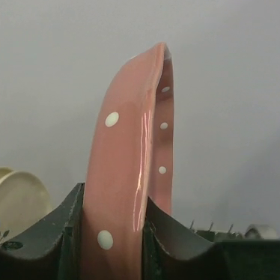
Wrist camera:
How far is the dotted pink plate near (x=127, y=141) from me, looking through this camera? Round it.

11 cm.

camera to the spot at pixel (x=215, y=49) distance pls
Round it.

49 cm.

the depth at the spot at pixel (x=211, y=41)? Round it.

48 cm.

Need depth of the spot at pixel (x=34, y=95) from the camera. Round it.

54 cm.

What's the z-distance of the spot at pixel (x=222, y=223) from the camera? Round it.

68 cm.

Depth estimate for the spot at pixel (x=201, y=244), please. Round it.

7 cm.

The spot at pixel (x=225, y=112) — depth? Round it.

54 cm.

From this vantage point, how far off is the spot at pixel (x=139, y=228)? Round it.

9 cm.

